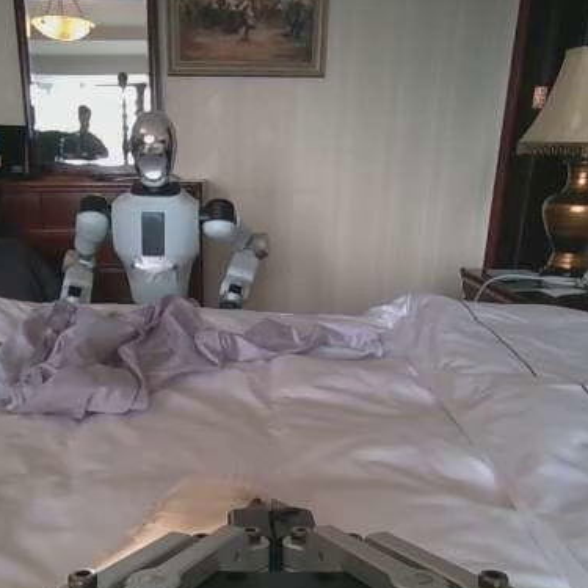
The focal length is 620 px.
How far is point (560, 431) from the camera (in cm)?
73.9
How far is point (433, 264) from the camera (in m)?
3.472
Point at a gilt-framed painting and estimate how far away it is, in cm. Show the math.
Pixel: (217, 35)
Edges: (166, 36), (325, 36)
Apparent span = 325 - 166 = 159 px
True span ≈ 80.0 cm
Distance = focal length · true span / apparent span = 620 · 80.0 / 159 = 311.9 cm
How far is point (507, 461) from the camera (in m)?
0.729
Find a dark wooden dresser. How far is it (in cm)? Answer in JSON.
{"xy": [32, 209], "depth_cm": 289.9}
